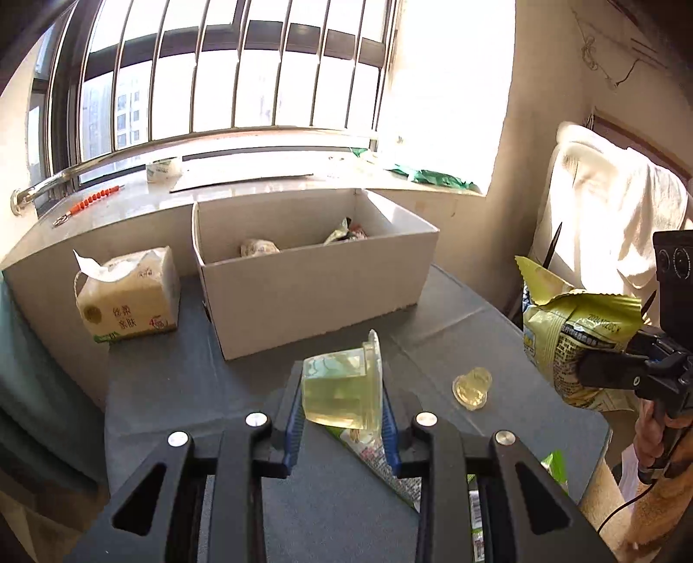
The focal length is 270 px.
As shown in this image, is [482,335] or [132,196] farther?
[132,196]

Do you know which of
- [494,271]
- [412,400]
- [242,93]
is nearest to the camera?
[412,400]

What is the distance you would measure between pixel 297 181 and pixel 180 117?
0.501 metres

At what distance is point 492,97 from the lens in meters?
0.491

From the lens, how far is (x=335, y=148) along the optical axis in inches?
36.70

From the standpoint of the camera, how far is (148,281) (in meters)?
0.248

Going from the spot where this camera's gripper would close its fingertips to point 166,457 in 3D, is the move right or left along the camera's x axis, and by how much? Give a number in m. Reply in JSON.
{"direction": "left", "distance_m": 0.048}

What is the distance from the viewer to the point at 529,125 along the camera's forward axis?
1.728ft

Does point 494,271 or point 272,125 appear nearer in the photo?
point 272,125

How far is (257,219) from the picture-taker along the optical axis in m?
0.397

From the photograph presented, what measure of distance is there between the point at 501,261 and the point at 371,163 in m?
0.606

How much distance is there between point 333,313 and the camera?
12.25 inches

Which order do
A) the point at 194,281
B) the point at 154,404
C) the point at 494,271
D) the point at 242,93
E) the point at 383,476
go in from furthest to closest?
the point at 494,271, the point at 242,93, the point at 194,281, the point at 154,404, the point at 383,476

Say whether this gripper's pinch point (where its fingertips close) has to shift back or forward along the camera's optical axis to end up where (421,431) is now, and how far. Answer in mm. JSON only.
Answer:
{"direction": "back", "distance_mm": 61}

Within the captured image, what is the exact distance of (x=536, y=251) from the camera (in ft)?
2.265

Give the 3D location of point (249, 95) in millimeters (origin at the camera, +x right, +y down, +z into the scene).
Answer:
(-274, -612, 587)

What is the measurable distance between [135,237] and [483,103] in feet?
2.919

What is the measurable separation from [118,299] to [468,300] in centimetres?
51.3

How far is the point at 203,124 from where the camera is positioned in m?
0.581

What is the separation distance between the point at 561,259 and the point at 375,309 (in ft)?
2.159

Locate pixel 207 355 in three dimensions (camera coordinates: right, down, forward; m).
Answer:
(-0.151, 0.063, 0.270)

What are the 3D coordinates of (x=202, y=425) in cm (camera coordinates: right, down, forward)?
(-12.9, 11.7, 20.4)

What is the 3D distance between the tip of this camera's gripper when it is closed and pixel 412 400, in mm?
52

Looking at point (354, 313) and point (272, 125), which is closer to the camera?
point (354, 313)

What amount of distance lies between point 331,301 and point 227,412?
162mm

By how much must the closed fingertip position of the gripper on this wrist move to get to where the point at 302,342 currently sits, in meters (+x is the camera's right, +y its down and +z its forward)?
(-0.045, 0.014, 0.177)

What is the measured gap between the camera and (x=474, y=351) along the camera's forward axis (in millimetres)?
321
